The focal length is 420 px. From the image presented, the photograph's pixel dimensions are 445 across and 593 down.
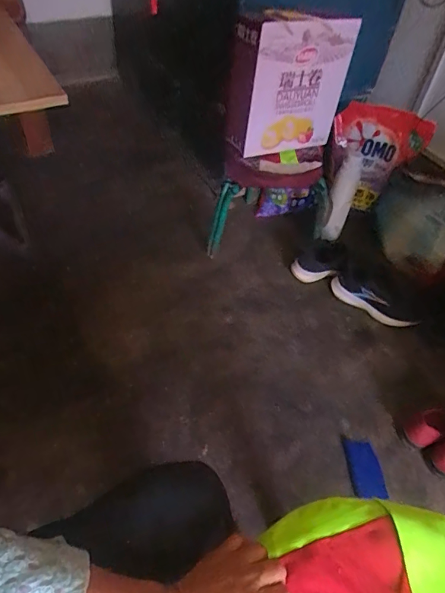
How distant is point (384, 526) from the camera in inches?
17.28

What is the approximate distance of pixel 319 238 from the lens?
120.6 cm

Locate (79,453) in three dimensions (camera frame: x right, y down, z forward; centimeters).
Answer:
(-30.3, 33.4, 85.0)

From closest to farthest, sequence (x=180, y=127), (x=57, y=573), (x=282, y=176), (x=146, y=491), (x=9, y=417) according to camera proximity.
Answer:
(x=57, y=573) < (x=146, y=491) < (x=9, y=417) < (x=282, y=176) < (x=180, y=127)

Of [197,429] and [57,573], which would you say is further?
[197,429]

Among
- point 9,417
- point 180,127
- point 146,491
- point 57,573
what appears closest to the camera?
point 57,573

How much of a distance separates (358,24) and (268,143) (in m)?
0.30

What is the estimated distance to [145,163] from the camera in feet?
4.22

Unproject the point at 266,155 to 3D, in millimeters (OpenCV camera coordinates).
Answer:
(107, -357, 1079)

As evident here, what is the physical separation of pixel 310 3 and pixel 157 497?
1105 mm

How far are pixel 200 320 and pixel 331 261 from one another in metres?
0.41

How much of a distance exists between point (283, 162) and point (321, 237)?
0.811 ft

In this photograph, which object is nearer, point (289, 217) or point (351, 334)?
point (351, 334)

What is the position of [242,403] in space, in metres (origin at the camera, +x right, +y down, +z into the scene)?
(0.046, 0.251, 0.969)

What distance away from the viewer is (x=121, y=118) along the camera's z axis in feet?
3.54

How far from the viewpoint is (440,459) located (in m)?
0.89

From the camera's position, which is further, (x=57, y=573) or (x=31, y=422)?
(x=31, y=422)

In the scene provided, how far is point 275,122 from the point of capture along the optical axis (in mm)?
1042

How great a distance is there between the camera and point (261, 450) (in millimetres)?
897

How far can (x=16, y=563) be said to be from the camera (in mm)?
317

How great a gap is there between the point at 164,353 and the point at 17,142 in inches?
23.49

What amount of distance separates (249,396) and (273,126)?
66.0cm

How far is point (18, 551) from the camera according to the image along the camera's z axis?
0.32 m
